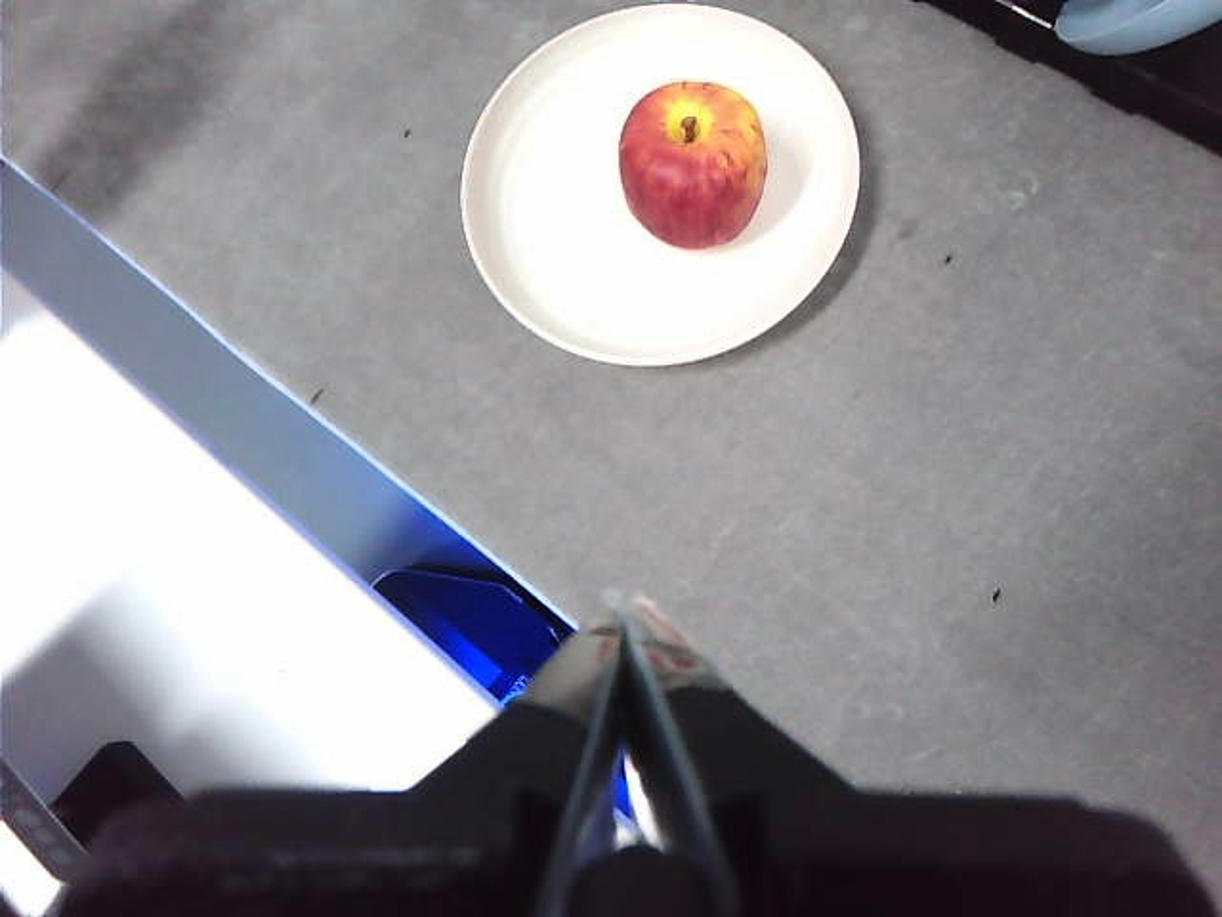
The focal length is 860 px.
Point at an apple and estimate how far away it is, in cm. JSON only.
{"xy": [694, 153], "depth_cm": 38.4}
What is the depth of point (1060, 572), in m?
0.386
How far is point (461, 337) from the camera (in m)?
0.453
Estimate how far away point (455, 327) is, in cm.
45.5
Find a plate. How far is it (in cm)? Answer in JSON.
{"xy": [562, 249], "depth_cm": 45.6}
